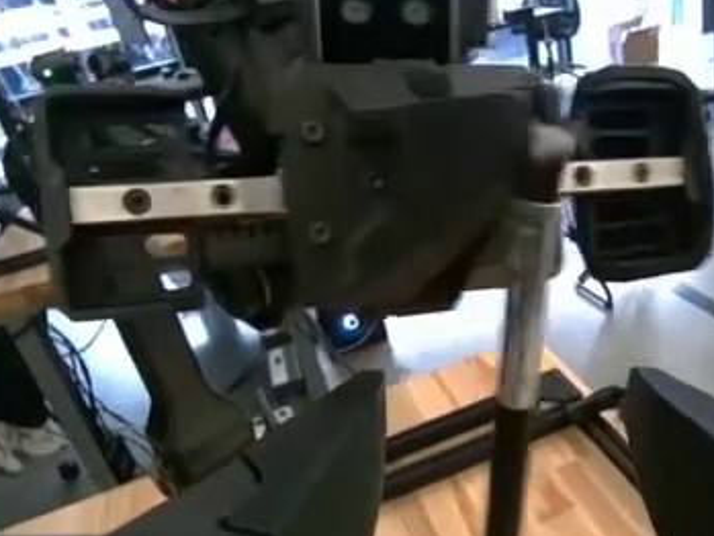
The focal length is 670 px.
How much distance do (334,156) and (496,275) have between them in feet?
0.15

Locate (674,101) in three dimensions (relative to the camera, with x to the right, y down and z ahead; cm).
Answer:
(9.5, -5.0, 18.9)

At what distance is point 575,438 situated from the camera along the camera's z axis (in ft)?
2.16

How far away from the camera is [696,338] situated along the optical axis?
2064mm

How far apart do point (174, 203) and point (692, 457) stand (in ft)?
0.43

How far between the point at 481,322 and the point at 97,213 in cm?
237.9

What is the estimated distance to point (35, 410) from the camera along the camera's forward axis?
2.24 metres

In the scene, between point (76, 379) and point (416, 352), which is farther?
point (416, 352)

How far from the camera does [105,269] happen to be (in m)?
0.18

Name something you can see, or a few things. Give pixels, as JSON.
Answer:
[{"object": "thin paintbrush", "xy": [506, 461]}]

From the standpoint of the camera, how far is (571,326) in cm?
232.9

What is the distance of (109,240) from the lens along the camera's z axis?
6.95 inches

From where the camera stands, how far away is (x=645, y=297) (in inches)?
92.89

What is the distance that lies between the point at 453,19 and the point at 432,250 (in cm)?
9.1

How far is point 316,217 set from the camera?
16.1cm

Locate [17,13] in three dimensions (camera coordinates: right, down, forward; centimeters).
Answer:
(-188.1, -142.9, 409.5)

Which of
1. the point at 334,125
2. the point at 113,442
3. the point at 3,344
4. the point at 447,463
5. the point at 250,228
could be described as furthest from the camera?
the point at 113,442

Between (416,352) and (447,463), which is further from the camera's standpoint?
(416,352)
